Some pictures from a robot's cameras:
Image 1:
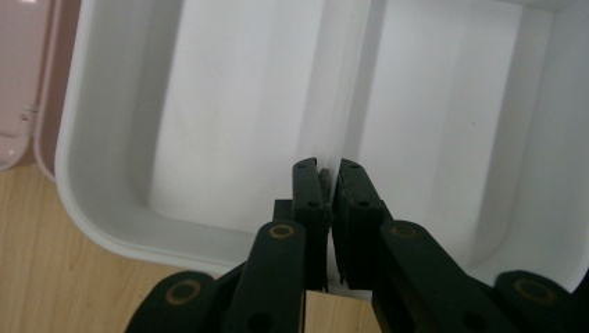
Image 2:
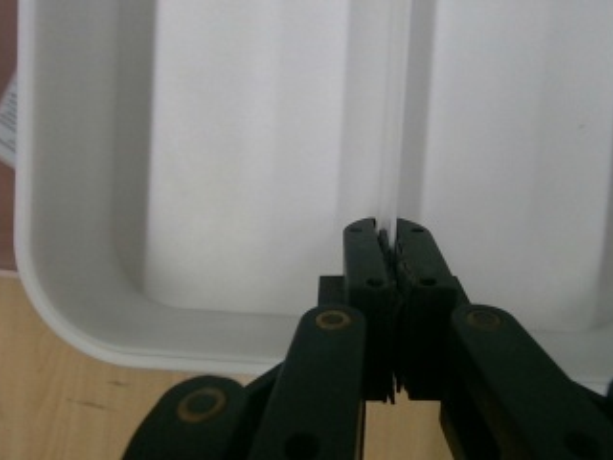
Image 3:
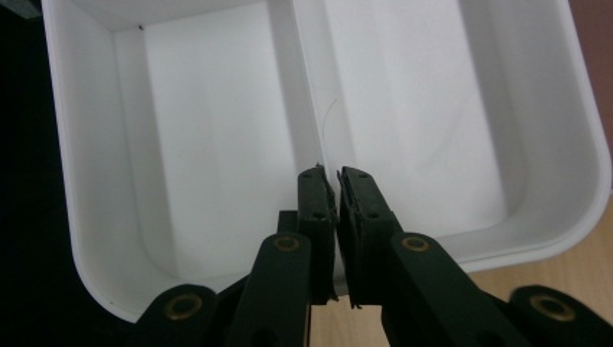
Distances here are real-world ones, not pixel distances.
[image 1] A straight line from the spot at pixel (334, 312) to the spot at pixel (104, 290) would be 9.3 inches long.
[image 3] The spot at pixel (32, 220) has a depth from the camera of 9.8 inches.
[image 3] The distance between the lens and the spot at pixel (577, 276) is 11.2 inches.
